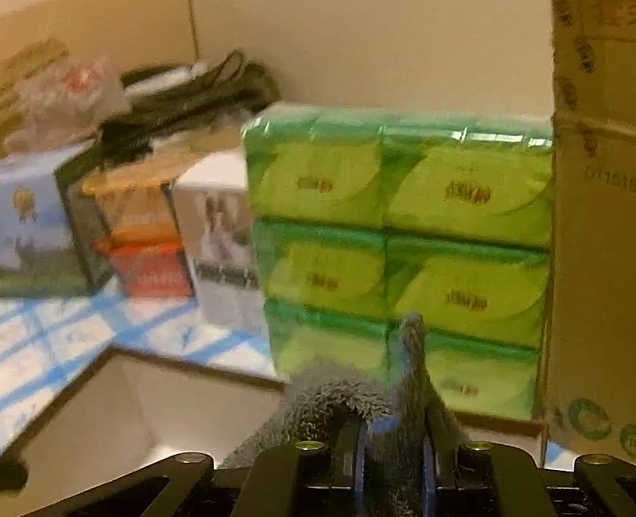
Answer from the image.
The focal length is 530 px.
the depth at the spot at (74,456)? (in inches) Round it. Spell it out.
Answer: Fifteen inches
Work out how far the spot at (238,360) is from the camera's viewpoint. (in inches) Round it. Spell it out.
Answer: Twenty-three inches
In this picture, how far from the camera is the spot at (511,328)? (in inches) Round it. Spell it out.
Answer: Sixteen inches
In terms of depth, which comes first from the camera: the spot at (253,17) or the spot at (626,204)?
Answer: The spot at (626,204)
Can you tell how far the spot at (455,332) is from the camera? (in inches) Round it. Spell it out.
Answer: Seventeen inches
